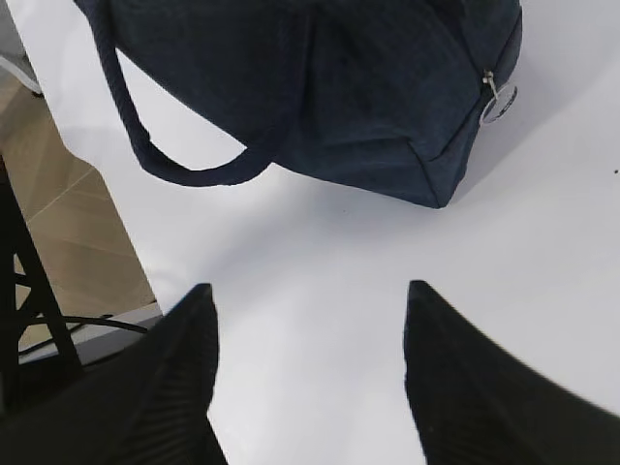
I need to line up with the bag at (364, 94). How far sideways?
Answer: right 2.9 cm
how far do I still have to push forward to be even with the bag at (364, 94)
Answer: 12.1 cm
